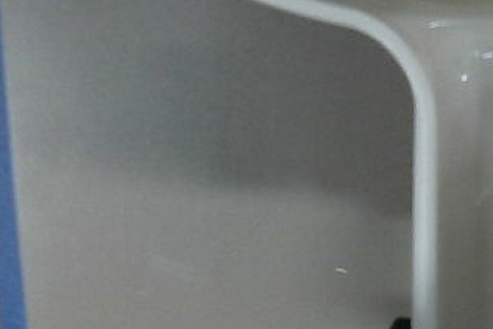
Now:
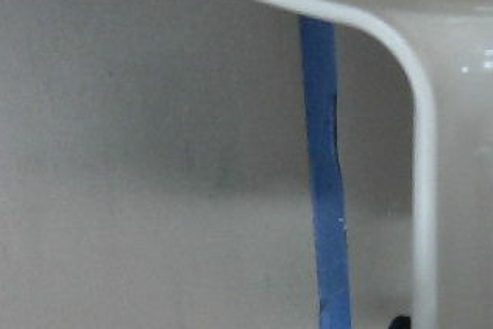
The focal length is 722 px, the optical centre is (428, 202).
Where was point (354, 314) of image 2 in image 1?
out of view
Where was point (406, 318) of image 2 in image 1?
on the gripper
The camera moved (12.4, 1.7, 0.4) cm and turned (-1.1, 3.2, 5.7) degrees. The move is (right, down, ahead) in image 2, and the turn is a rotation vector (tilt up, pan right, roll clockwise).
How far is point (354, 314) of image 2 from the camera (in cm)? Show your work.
Same point in image 1: out of view, so can't triangulate
Depth by eye ≈ 22.9 cm
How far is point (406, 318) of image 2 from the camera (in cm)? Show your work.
Same point in image 1: it moves with the camera, so can't triangulate
Depth by eye ≈ 14.6 cm
